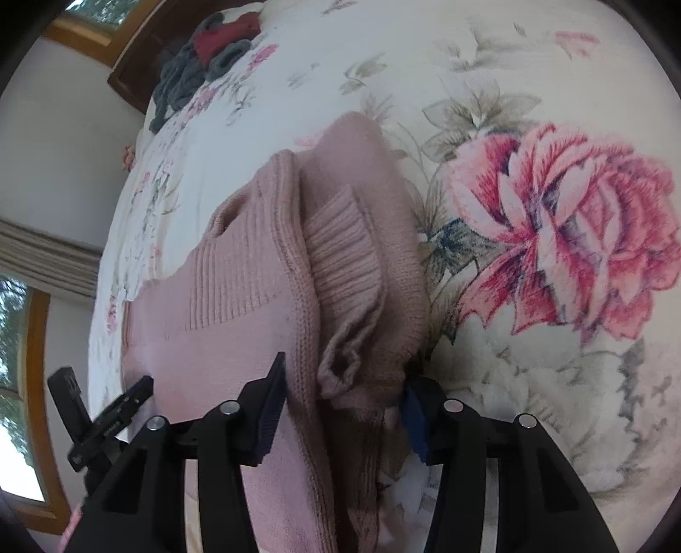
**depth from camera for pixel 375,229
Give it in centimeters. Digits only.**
11

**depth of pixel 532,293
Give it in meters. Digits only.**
0.08

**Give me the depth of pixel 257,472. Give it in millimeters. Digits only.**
134

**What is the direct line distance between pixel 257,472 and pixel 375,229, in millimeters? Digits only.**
163

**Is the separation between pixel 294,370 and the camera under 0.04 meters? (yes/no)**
No

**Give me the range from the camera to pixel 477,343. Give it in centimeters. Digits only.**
9

